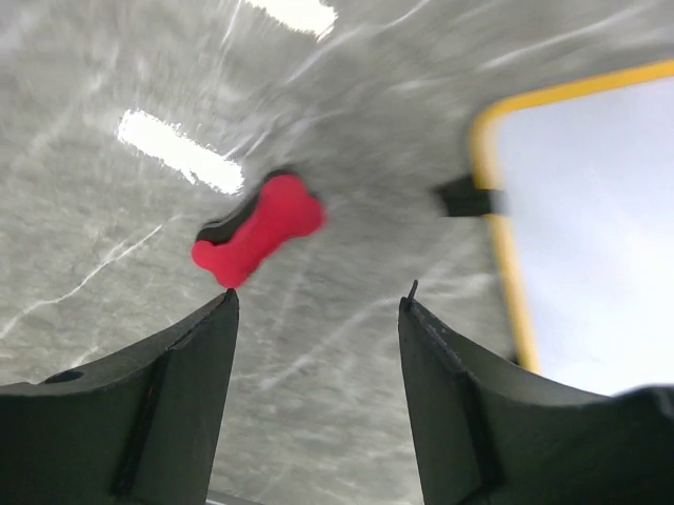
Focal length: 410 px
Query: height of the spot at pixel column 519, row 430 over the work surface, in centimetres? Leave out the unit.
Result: 18.8
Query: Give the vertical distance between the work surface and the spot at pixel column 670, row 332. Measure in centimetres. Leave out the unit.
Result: 5.8
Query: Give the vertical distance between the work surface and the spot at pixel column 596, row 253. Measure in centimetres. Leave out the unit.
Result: 5.2
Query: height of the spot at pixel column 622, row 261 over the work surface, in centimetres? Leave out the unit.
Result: 5.5
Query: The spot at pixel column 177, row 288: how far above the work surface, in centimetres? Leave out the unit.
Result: 0.0
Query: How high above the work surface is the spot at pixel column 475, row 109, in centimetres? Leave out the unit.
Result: 0.0
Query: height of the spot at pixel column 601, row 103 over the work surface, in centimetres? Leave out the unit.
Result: 5.6
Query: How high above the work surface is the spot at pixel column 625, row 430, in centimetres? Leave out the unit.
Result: 20.1
